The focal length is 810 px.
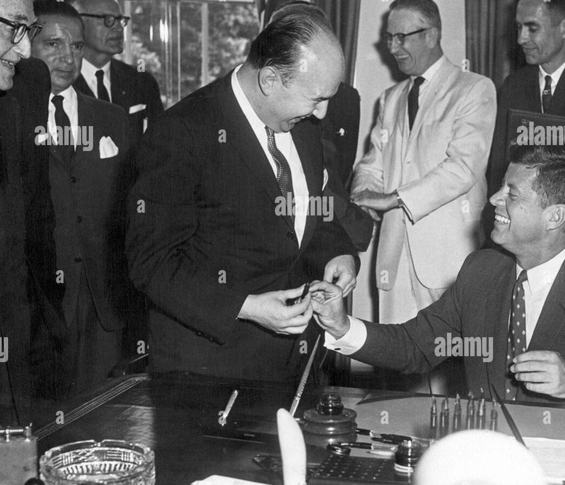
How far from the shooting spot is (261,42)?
2.34m

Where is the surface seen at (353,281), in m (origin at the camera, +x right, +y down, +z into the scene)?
(0.23, 0.12, 2.57)

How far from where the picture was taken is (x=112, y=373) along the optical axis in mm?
2312

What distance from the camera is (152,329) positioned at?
8.32 ft

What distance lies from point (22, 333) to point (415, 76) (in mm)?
2547

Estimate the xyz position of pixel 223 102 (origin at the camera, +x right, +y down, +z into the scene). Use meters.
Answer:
(-0.18, -0.42, 2.43)

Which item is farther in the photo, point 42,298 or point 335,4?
point 335,4

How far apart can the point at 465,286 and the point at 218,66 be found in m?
3.50

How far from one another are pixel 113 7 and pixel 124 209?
4.59 ft

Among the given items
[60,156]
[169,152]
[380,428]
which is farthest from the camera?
[60,156]

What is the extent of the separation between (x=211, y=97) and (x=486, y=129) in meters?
2.08

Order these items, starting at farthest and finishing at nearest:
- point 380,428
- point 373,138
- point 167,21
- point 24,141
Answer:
point 167,21 → point 373,138 → point 24,141 → point 380,428

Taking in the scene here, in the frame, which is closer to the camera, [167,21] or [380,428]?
[380,428]

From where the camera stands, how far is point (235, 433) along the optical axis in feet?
5.92

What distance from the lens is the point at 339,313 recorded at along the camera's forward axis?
2.40m

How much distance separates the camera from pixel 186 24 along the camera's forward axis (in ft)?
18.4

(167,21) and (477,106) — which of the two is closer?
(477,106)

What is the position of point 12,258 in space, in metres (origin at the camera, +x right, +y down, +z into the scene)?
(-0.86, 0.05, 2.62)

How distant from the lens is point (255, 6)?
5.56 metres

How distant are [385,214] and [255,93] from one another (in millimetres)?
2104

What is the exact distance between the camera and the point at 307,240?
8.56 ft

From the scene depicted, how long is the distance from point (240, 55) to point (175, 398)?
3948 mm

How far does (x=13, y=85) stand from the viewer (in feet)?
9.59
